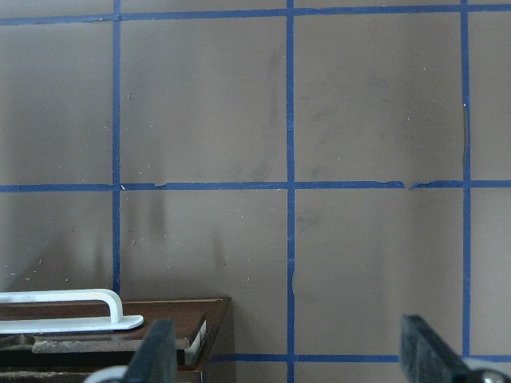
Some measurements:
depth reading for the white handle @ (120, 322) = 15 inches
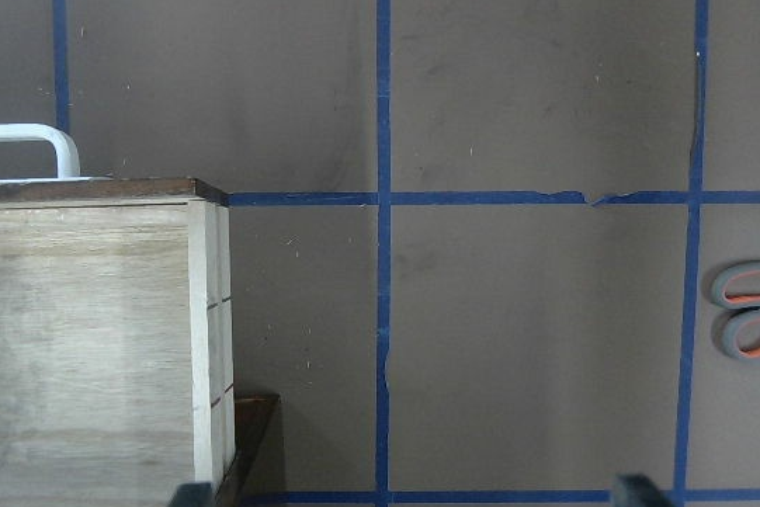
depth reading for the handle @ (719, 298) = 20 inches
